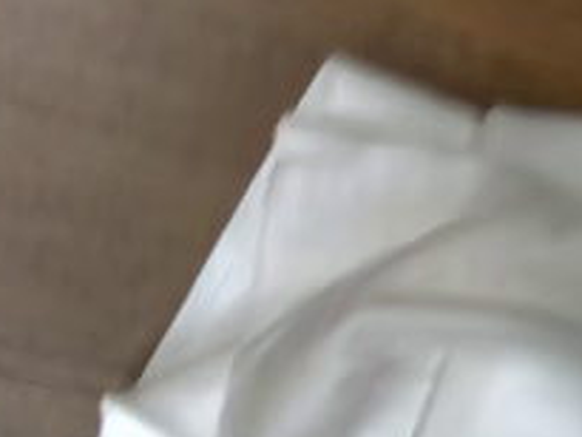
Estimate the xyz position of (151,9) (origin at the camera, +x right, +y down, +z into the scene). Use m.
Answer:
(-0.021, -0.034, 0.160)

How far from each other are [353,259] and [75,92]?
0.053 meters

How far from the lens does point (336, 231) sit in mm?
162

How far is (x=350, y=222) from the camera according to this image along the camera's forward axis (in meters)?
0.162

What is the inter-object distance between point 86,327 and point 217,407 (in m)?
0.026

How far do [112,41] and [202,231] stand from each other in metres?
0.034

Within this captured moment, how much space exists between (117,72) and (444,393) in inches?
3.03

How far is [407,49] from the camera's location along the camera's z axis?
0.156 meters

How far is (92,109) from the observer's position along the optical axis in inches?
6.42

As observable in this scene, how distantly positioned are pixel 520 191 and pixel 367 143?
2.8 centimetres

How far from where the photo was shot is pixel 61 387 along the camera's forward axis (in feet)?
0.560

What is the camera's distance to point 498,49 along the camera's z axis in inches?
6.09

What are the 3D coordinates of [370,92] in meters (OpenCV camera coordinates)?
(0.014, -0.021, 0.158)

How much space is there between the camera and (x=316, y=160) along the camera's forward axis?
0.161 metres

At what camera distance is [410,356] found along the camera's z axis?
0.531 feet

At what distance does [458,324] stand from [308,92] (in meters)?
0.048

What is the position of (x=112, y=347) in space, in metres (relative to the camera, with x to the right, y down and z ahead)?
(-0.029, 0.022, 0.169)

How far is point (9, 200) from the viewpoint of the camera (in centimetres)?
16.7
